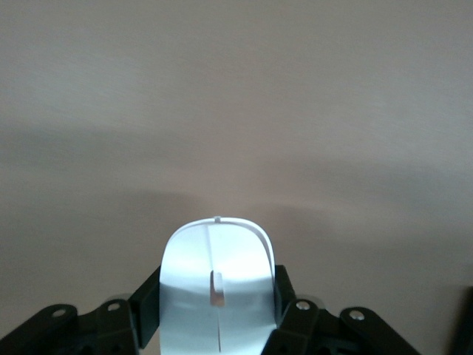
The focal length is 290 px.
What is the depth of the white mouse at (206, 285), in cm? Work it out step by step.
Real size ~ 5.1 cm
Endpoints: (160, 285), (273, 285)
Apparent size = 273 - 160 = 113 px
Distance from the camera = focal length * real size / apparent size = 290 * 5.1 / 113 = 13.1 cm
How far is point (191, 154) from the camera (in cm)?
22.7
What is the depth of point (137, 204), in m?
0.235
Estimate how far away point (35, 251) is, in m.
0.243
